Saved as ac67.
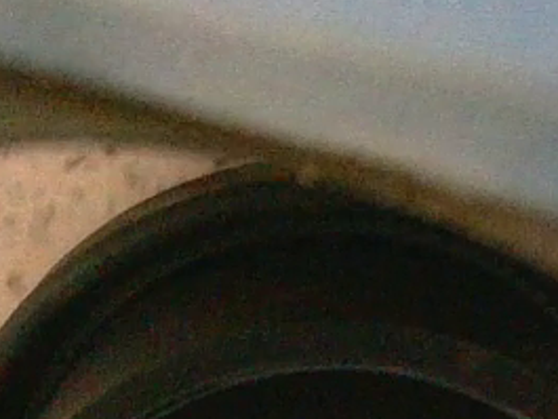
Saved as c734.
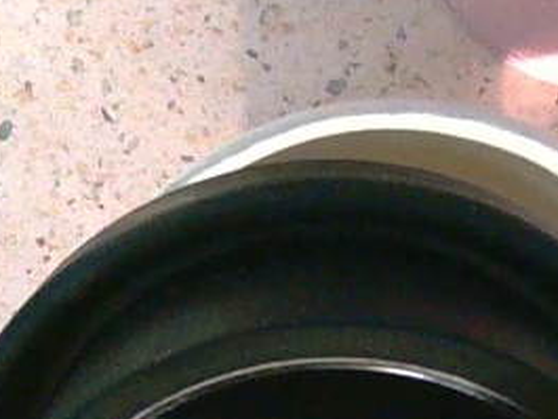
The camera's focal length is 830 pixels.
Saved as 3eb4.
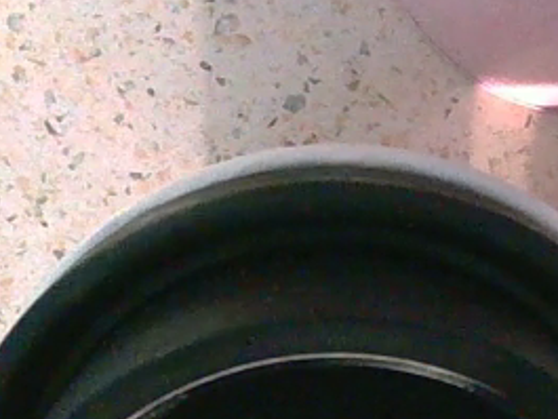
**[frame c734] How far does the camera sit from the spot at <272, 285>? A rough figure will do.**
3 inches

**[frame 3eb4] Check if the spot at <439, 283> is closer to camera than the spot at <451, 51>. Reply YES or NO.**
YES

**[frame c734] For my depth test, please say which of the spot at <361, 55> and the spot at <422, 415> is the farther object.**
the spot at <361, 55>

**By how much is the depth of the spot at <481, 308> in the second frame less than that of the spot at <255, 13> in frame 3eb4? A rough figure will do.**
5 inches

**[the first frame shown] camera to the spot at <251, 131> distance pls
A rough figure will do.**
3 inches

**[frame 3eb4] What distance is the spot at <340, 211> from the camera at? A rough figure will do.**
3 inches

